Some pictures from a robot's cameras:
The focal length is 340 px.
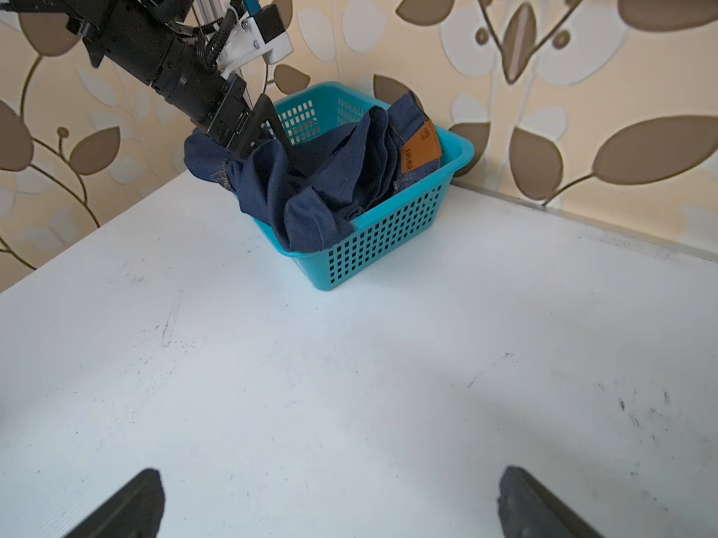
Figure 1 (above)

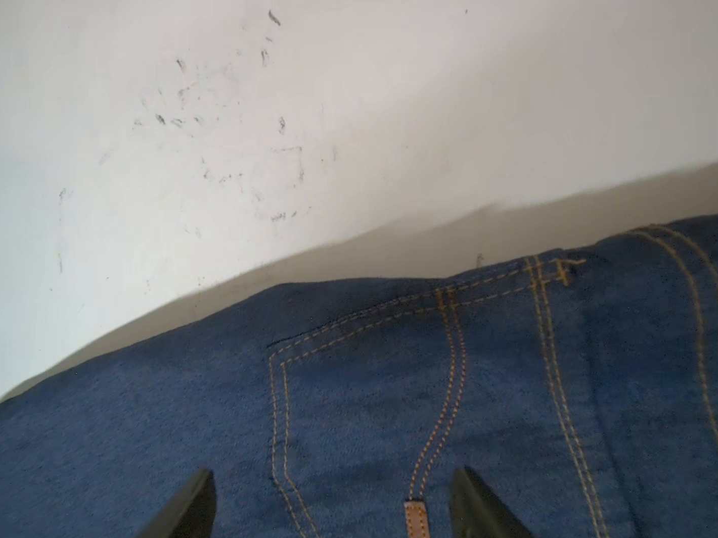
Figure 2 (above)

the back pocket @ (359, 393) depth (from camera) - 16.4 cm
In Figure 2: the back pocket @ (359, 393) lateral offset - Right by 1.6 cm
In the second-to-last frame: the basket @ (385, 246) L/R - Right
